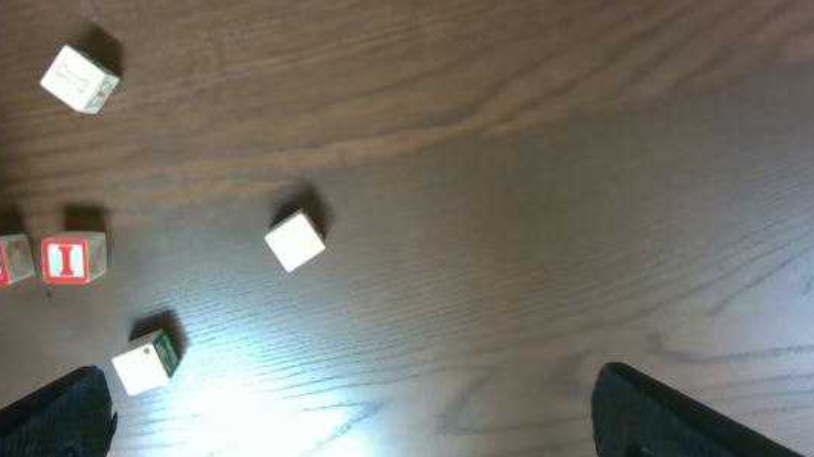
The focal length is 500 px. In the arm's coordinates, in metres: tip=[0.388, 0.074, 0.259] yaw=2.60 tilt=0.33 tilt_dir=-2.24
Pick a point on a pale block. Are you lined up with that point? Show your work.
Pale block: at (295, 240)
Spot straight below the gripper: (328, 233)
Gap right in the picture: about -0.022 m
Gap up in the picture: about -0.002 m
Picture right, in the arm's axes = (cos(yaw), sin(yaw)) = (cos(2.60), sin(2.60)) = (-0.857, 0.516)
Picture up, in the arm's axes = (-sin(yaw), cos(yaw)) = (-0.516, -0.857)
Move = gap right * picture right + gap up * picture up = -0.022 * (-0.857, 0.516) + (-0.002) * (-0.516, -0.857) = (0.020, -0.010) m
Target = tip + move = (0.388, 0.074) + (0.020, -0.010) = (0.408, 0.064) m
Length of the move = sqrt(0.020^2 + (-0.010)^2) = 0.022 m
Lined up (within 0.02 m)? 0.022 >= 0.02, so no
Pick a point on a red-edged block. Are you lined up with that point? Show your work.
Red-edged block: at (75, 251)
Spot straight below the gripper: (328, 233)
Gap right in the picture: about -0.167 m
Gap up in the picture: about -0.009 m
Picture right, in the arm's axes = (cos(yaw), sin(yaw)) = (cos(2.60), sin(2.60)) = (-0.857, 0.516)
Picture up, in the arm's axes = (-sin(yaw), cos(yaw)) = (-0.516, -0.857)
Move = gap right * picture right + gap up * picture up = -0.167 * (-0.857, 0.516) + (-0.009) * (-0.516, -0.857) = (0.148, -0.078) m
Target = tip + move = (0.388, 0.074) + (0.148, -0.078) = (0.536, -0.004) m
Length of the move = sqrt(0.148^2 + (-0.078)^2) = 0.167 m
Lined up (within 0.02 m)? 0.167 >= 0.02, so no
